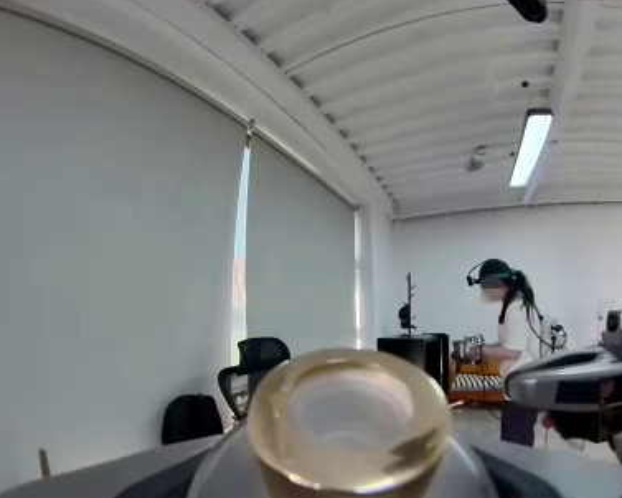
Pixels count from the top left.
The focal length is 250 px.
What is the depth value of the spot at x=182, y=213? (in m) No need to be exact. Around 1.35 m
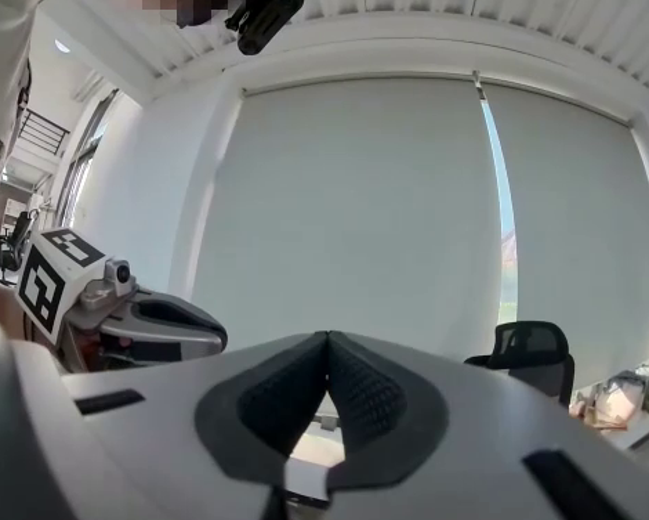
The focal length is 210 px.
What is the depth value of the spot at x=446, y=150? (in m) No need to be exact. Around 0.98 m
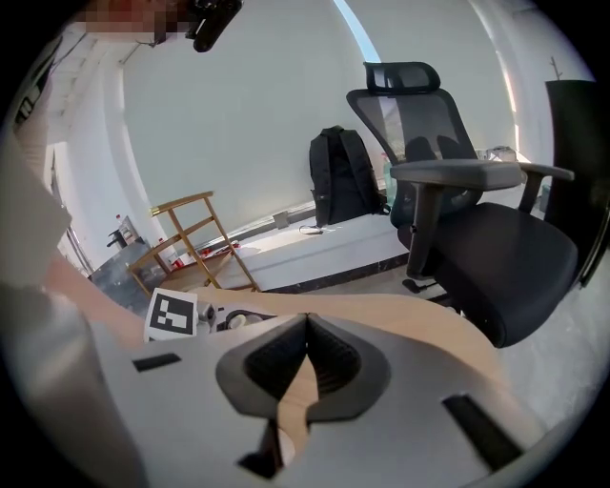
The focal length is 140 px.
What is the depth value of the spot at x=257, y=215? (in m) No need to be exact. Around 0.89 m
